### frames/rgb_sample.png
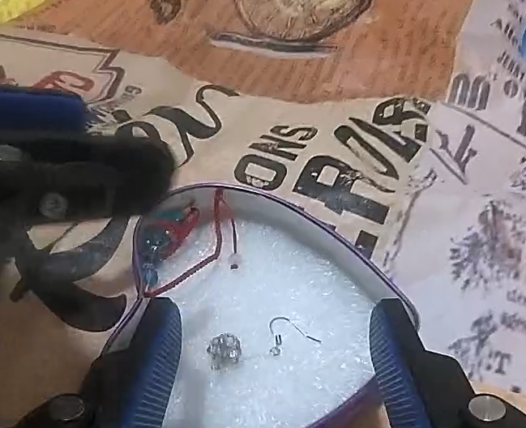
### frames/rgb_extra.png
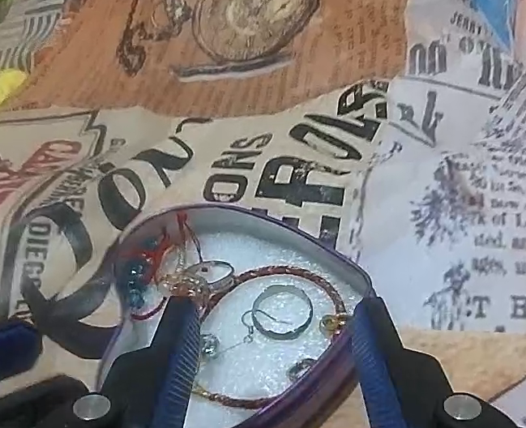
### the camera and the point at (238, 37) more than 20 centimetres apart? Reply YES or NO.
YES

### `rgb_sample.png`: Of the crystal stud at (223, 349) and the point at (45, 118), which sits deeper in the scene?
The crystal stud at (223, 349)

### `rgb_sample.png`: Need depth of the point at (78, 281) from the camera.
18.5 centimetres

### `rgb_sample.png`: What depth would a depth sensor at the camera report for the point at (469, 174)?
29.5 centimetres

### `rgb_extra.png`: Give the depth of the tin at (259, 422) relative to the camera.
14.2 centimetres

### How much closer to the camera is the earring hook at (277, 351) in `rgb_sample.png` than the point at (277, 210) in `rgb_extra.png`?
6.8 centimetres

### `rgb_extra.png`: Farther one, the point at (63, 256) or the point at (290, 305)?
The point at (63, 256)

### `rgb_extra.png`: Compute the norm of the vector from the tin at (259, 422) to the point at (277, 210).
10.4 centimetres

